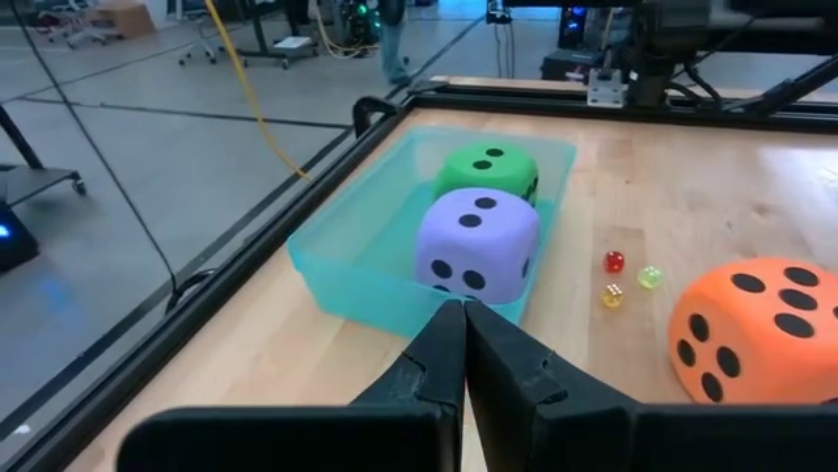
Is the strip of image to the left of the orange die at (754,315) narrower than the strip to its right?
no
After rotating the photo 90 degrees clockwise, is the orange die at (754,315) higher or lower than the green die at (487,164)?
lower
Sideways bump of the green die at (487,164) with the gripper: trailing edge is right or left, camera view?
left
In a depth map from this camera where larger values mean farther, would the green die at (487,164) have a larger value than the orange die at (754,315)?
yes
